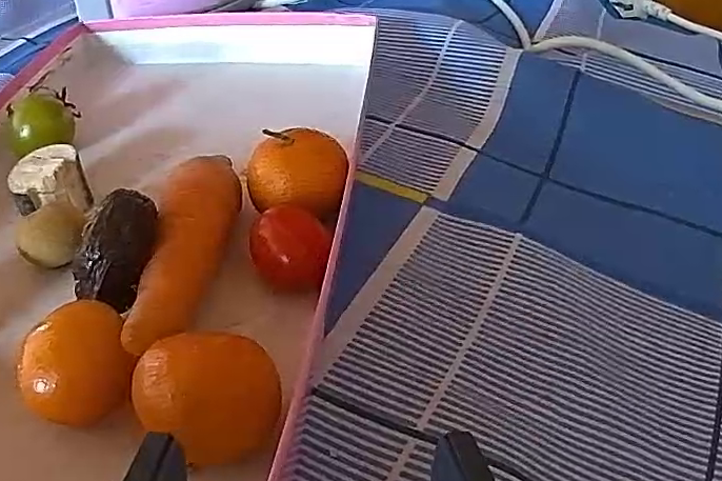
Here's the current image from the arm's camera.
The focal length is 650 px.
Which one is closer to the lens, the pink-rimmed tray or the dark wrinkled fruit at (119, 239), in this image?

the dark wrinkled fruit

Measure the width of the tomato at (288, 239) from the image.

2.7 cm

